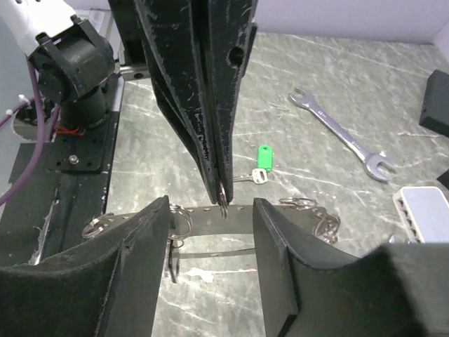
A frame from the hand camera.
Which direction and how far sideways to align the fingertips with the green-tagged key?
Right: 6.9 cm
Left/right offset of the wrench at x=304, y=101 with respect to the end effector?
Right: 14.9 cm
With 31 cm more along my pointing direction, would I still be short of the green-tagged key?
No
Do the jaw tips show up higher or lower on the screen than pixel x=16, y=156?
Lower
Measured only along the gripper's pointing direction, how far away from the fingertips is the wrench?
36.2 cm
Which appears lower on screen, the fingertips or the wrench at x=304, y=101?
The fingertips
